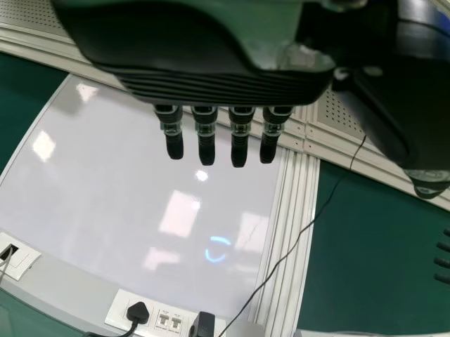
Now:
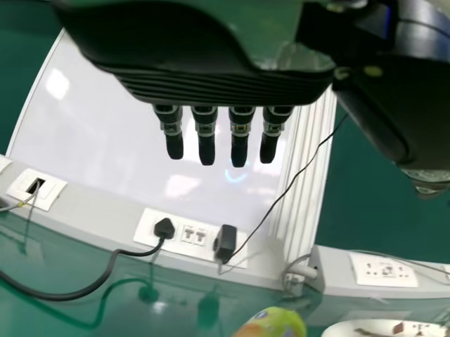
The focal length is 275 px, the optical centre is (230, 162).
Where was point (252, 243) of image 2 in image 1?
[231, 331]
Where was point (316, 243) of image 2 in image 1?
[298, 328]
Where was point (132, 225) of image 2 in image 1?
[105, 305]
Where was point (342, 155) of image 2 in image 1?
[324, 239]
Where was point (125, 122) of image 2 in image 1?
[105, 198]
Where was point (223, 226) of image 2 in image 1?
[201, 313]
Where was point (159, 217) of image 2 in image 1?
[133, 301]
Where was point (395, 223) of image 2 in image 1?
[380, 304]
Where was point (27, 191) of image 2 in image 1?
[0, 256]
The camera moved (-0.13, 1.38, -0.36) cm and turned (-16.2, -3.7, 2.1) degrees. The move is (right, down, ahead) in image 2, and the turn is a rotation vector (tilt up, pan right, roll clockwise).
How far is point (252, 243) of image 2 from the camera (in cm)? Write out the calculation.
Same point in image 1: (231, 331)
Lens distortion: too large to triangulate
Estimated depth ≈ 47.8 cm
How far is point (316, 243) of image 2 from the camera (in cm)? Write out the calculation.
Same point in image 1: (298, 328)
Lens distortion: too large to triangulate
Estimated depth ≈ 52.9 cm
